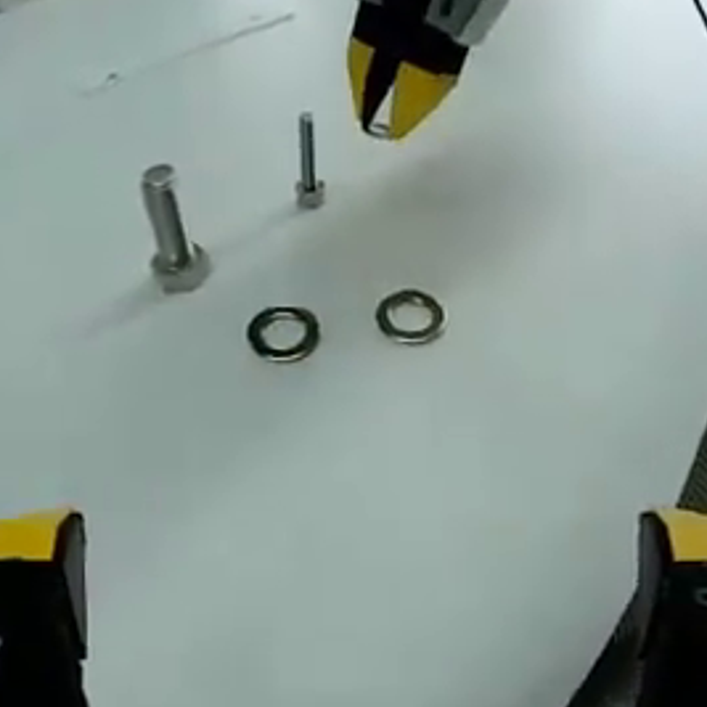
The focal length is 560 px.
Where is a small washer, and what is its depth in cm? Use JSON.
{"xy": [266, 319], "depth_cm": 27.6}
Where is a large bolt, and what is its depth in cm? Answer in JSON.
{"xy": [176, 266], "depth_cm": 28.5}
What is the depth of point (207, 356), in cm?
25.8
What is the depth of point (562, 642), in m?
0.159
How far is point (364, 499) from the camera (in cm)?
20.6
